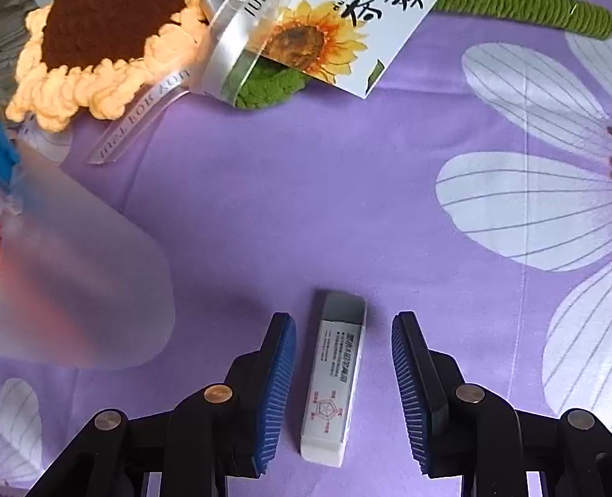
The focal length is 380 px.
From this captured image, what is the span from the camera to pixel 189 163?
0.608 ft

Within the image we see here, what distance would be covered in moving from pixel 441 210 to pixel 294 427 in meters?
0.105

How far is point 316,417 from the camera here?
12.4 centimetres

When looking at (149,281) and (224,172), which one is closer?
(149,281)

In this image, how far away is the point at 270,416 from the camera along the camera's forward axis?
3.27 inches

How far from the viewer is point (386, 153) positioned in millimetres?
161

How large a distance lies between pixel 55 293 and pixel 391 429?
0.403 ft

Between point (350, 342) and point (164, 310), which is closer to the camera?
point (350, 342)

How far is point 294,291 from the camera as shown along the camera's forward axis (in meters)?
0.151

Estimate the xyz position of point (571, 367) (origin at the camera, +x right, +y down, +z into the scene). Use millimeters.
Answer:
(101, 48, 113)

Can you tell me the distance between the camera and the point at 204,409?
7.6cm

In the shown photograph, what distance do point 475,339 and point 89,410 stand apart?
182 mm

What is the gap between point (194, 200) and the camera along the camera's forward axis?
0.177m

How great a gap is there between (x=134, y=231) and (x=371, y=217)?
0.338 feet

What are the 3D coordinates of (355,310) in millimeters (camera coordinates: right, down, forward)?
(18, 22, 133)

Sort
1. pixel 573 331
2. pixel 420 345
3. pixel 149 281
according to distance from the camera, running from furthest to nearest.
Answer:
pixel 149 281, pixel 573 331, pixel 420 345

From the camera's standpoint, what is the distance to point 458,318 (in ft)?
0.434

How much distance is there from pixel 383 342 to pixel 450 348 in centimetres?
2.6

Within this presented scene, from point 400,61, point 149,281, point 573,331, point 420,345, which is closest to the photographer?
point 420,345

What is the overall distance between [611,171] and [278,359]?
16.6 cm

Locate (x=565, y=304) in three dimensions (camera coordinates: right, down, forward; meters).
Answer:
(0.102, 0.024, 0.122)

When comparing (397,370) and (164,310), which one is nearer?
(397,370)

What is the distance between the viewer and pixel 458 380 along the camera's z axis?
0.269 feet
